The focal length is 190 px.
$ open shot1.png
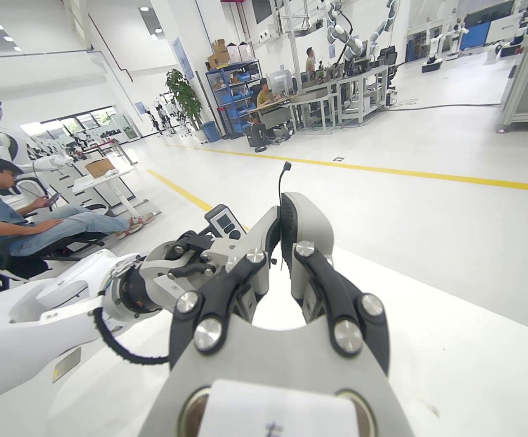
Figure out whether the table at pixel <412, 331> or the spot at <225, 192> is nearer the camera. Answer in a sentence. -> The table at pixel <412, 331> is closer to the camera.
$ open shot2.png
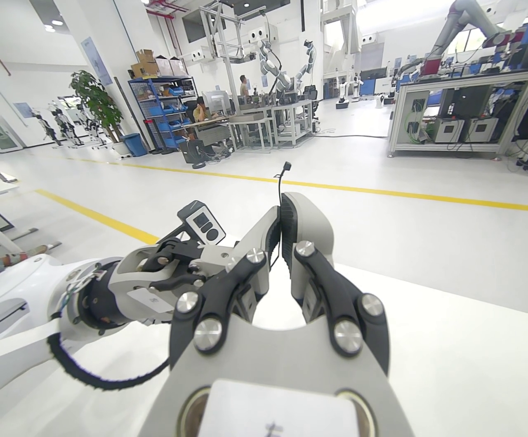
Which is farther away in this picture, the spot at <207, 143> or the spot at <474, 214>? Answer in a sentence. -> I think the spot at <207, 143>.
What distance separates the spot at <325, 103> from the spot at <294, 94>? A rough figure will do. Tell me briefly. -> Somewhere around 3.3 m.
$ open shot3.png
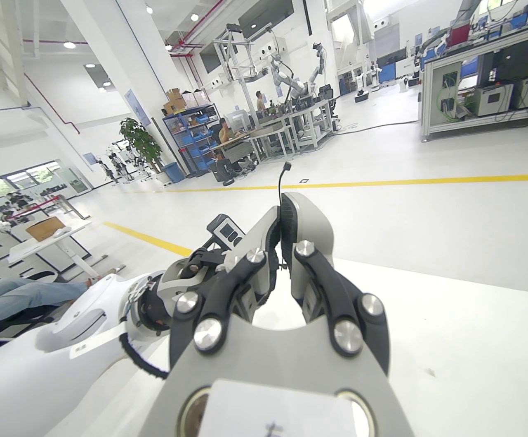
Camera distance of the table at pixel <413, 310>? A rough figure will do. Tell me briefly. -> Depth: 0.4 m.
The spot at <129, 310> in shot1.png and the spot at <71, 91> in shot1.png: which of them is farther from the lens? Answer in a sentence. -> That's the spot at <71, 91> in shot1.png.
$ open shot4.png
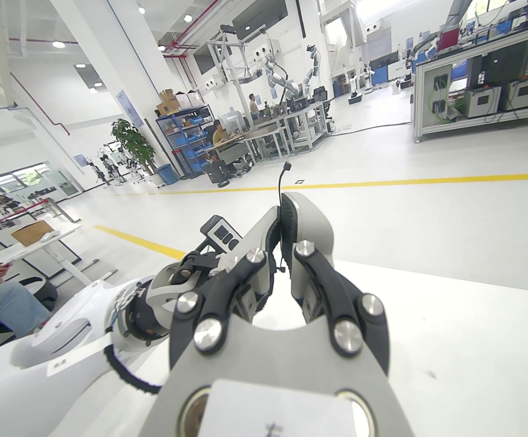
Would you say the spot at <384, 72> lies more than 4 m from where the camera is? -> Yes
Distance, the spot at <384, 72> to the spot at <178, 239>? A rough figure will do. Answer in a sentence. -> My estimate is 7.0 m.
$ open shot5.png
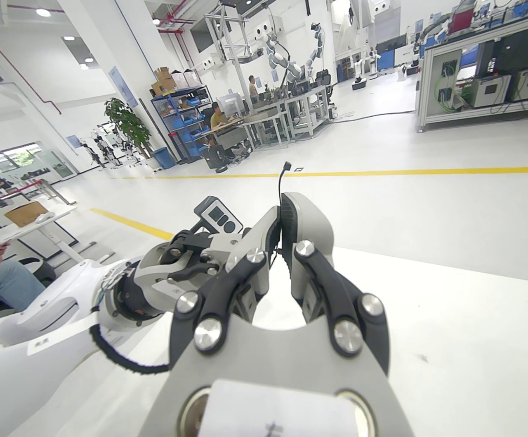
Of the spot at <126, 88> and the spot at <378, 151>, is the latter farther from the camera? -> No
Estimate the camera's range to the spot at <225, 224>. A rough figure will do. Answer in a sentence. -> The depth is 0.3 m.
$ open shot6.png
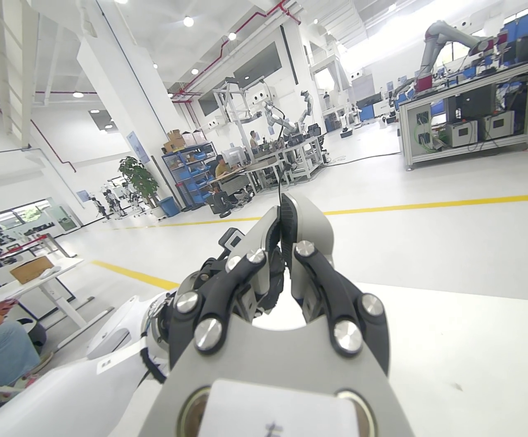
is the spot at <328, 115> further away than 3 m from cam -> Yes
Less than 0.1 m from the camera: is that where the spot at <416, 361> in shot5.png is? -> No
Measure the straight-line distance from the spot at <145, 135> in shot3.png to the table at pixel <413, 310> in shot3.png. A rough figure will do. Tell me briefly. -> Roughly 5.9 m.
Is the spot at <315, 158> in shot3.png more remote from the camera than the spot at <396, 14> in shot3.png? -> No
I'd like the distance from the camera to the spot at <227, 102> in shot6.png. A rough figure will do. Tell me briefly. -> Around 4.1 m.
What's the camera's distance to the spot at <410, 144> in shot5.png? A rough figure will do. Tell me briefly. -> Estimated at 2.3 m.
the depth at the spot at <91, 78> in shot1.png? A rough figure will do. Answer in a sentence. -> It's roughly 5.4 m from the lens.
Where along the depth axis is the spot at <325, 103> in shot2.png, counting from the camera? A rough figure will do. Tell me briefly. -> Roughly 6.4 m from the viewpoint.
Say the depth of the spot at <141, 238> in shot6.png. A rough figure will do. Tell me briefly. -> Somewhere near 4.2 m.
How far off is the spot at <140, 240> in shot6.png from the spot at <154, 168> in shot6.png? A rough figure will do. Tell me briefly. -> Looks like 1.8 m.
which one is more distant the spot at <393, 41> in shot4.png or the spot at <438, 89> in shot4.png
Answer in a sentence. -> The farther one is the spot at <393, 41> in shot4.png.
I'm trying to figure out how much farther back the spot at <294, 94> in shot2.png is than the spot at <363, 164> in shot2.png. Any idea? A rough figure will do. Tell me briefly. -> 1.0 m more distance.
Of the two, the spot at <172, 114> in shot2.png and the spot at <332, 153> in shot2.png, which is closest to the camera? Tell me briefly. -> The spot at <332, 153> in shot2.png.
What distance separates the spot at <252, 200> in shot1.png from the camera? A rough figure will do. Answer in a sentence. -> It's roughly 2.2 m from the lens.
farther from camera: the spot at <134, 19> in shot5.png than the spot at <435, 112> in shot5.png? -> Yes
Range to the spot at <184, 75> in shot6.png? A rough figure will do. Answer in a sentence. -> I'd estimate 6.3 m.
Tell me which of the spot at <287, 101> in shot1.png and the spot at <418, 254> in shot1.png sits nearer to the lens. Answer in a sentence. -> The spot at <418, 254> in shot1.png is in front.
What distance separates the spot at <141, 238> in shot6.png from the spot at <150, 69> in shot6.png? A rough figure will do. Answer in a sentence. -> They're about 4.0 m apart.
